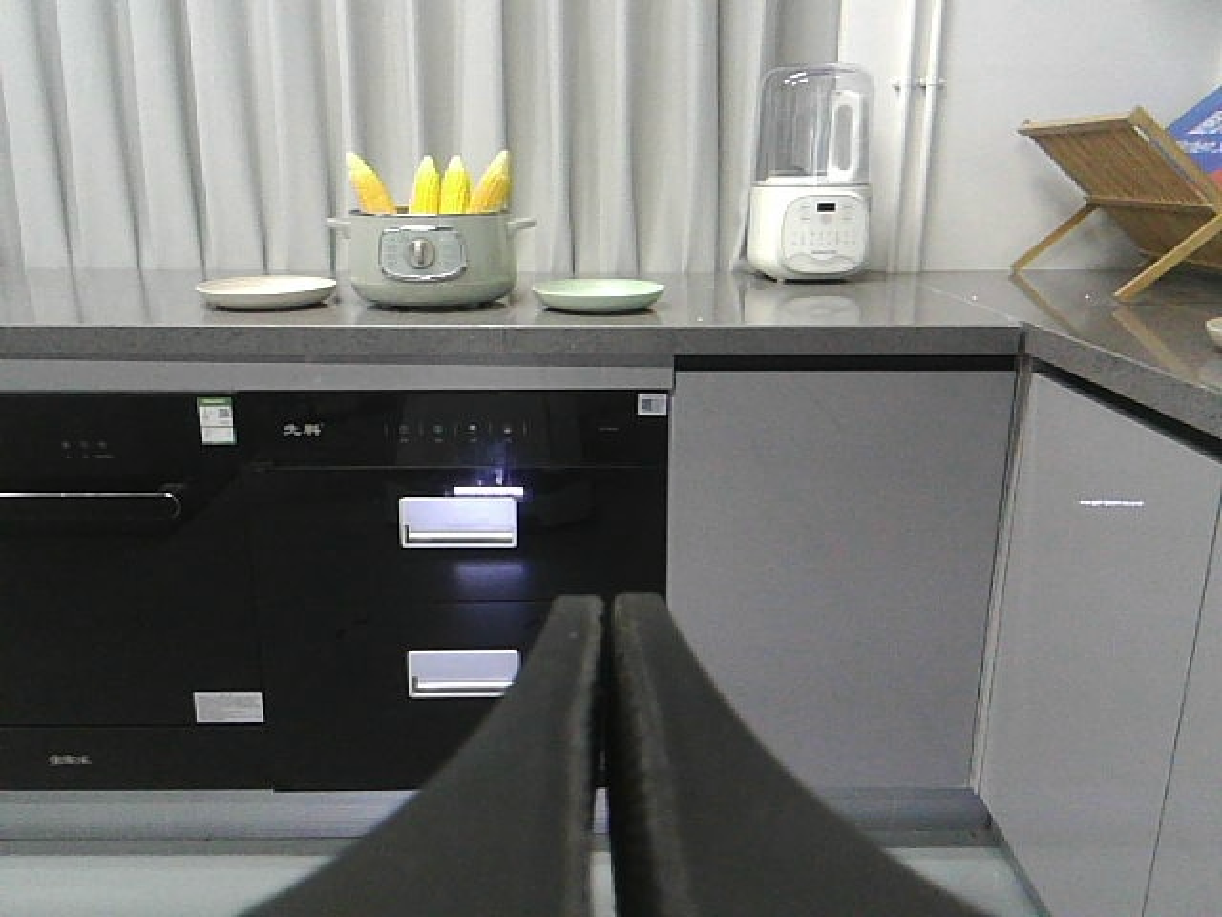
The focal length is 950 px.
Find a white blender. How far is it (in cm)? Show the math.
Pixel: (808, 220)
Edges: (806, 277), (815, 65)
Size in pixels = √((815 - 806)² + (277 - 65)²) = 212 px
True size ≈ 35.9 cm
Depth = focal length × true size / size in pixels = 950 × 35.9 / 212 = 160.9 cm
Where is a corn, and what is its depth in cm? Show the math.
Pixel: (489, 199)
Edges: (482, 213), (509, 160)
Size in pixels = √((509 - 482)² + (213 - 160)²) = 59 px
True size ≈ 8.5 cm
Depth = focal length × true size / size in pixels = 950 × 8.5 / 59 = 136.9 cm
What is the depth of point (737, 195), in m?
1.83
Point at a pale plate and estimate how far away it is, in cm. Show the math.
Pixel: (600, 295)
Edges: (537, 296), (659, 296)
Size in pixels = 659 - 537 = 122 px
True size ≈ 17.3 cm
Depth = focal length × true size / size in pixels = 950 × 17.3 / 122 = 134.7 cm
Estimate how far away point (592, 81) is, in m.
1.77
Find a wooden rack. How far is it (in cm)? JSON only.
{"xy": [1131, 170], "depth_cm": 149.4}
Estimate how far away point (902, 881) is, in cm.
6.3
